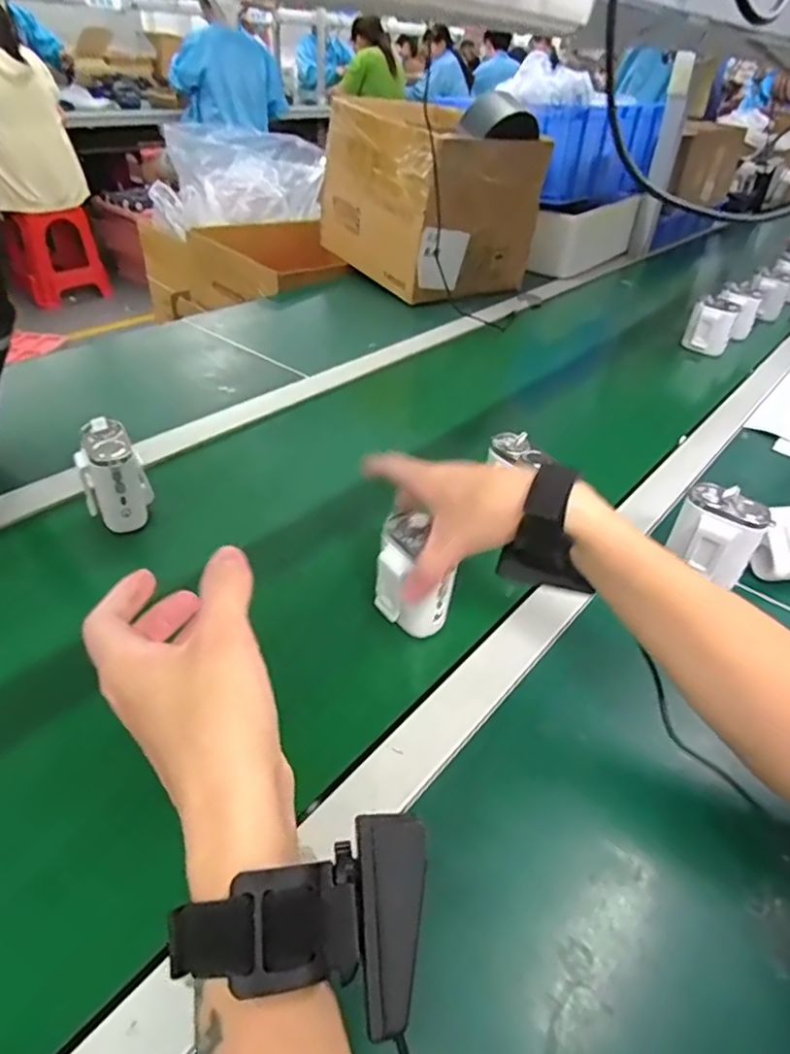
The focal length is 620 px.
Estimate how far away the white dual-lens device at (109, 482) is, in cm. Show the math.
Endpoints: (92, 419), (135, 532)
Physical size ≈ 11.2 cm
Size in pixels = sqrt((135 - 92)^2 + (532 - 419)^2) = 121 px
Depth = focal length * physical size / size in pixels = 620 * 11.2 / 121 = 57.4 cm
